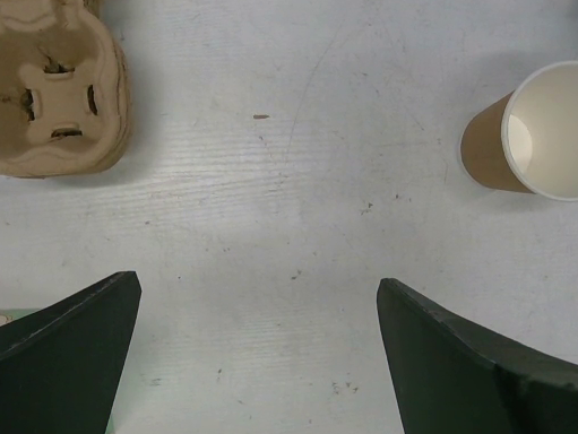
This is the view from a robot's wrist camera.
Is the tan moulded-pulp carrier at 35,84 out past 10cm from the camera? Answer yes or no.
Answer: Yes.
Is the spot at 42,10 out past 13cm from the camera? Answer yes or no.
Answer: Yes.
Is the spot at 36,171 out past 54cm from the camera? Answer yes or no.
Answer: No.
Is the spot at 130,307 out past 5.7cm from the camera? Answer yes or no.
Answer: Yes.
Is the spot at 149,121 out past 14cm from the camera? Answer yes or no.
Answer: Yes.
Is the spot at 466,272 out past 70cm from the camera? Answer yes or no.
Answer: No.
